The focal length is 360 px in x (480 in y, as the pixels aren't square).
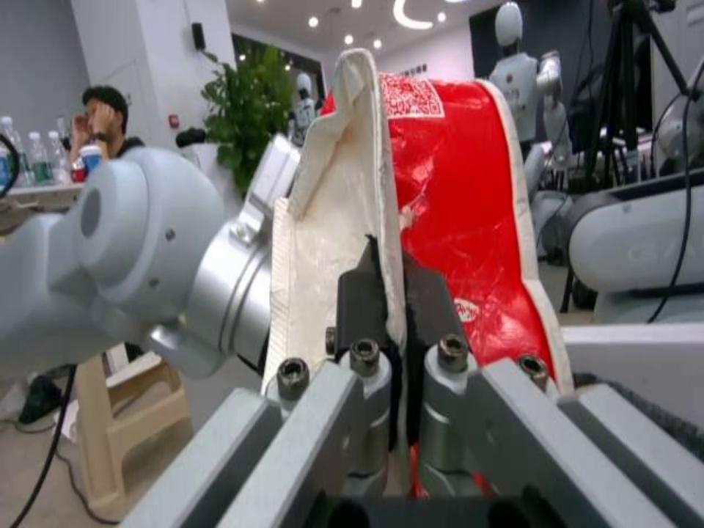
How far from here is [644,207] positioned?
26.96 inches

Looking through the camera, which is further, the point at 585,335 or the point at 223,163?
the point at 223,163

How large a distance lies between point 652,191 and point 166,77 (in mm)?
3447

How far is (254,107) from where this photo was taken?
3.094 meters

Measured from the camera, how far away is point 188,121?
10.600ft

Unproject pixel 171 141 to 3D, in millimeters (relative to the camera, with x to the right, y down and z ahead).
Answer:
(-1569, -772, 3083)

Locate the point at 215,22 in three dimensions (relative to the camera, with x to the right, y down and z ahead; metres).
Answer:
(-1.372, -1.790, 3.579)

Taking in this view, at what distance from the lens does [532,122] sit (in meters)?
1.943

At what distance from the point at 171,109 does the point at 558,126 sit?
2981mm

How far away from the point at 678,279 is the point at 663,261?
0.119 feet

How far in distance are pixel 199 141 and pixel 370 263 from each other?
3102 mm

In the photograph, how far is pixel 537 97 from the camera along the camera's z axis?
1887mm

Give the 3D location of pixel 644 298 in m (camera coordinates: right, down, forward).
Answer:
(0.580, 0.059, 0.703)

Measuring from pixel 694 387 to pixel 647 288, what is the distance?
0.549m

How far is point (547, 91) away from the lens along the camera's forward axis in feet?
5.775

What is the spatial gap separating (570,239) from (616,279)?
10.2 centimetres

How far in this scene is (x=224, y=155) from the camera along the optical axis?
3.030m

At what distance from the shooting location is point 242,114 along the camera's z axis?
309.0 centimetres

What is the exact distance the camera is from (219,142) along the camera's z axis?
3.030 m

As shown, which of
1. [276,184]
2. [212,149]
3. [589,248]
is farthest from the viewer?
[212,149]

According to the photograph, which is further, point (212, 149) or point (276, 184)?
point (212, 149)

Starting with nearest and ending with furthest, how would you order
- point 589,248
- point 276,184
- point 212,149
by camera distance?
1. point 276,184
2. point 589,248
3. point 212,149
